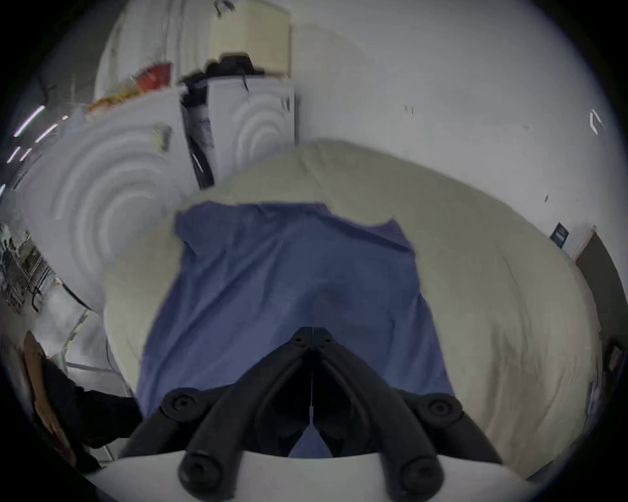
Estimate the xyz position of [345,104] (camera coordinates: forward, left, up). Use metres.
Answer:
(0.793, -0.171, 0.800)

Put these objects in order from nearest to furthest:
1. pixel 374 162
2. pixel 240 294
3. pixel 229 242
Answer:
pixel 240 294
pixel 229 242
pixel 374 162

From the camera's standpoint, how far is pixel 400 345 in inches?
7.60

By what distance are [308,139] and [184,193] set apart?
84.3 cm

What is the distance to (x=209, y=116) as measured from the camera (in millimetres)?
433

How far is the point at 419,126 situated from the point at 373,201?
0.701 m

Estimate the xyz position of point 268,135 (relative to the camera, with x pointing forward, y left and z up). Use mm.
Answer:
(735, 212, 540)

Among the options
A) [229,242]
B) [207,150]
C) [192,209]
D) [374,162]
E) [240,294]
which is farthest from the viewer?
[374,162]

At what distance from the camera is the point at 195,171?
0.502m

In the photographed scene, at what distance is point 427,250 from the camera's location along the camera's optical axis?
31.0 centimetres

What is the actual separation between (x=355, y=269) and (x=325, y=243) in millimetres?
69

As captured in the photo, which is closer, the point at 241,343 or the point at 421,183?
the point at 241,343

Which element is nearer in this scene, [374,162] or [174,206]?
[174,206]

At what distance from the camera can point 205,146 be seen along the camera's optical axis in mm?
516

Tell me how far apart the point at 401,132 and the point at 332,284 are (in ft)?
3.088

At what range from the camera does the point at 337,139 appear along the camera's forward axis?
0.920m

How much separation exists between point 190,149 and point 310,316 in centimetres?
62.2

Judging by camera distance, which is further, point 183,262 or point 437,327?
point 183,262

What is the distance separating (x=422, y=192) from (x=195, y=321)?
0.634 m

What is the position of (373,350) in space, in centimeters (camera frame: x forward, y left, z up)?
(19.1, -6.9, -11.7)

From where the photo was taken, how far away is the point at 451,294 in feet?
0.798

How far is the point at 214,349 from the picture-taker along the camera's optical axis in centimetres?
18.4

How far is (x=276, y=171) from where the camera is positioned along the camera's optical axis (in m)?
0.522
